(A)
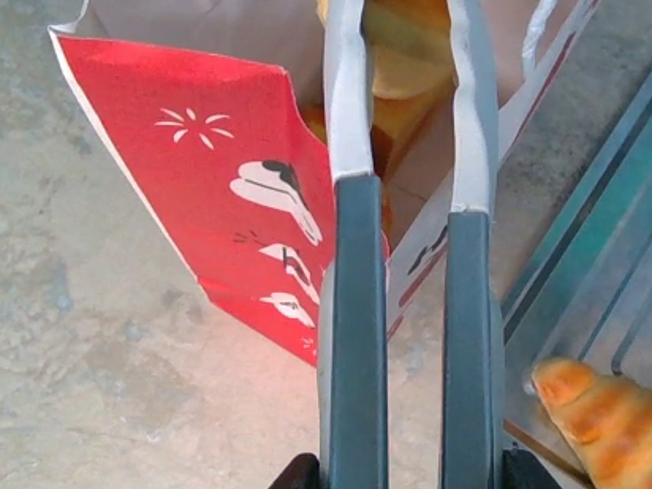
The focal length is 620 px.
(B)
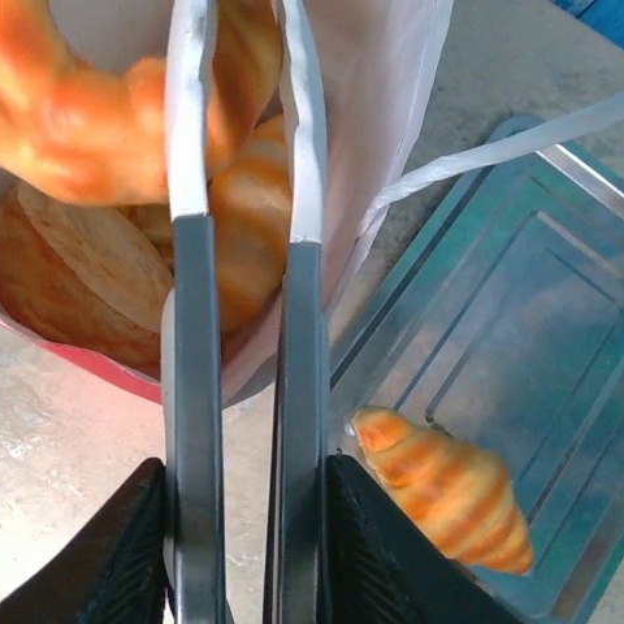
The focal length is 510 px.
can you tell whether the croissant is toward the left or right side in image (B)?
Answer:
Right.
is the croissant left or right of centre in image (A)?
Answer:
Right.
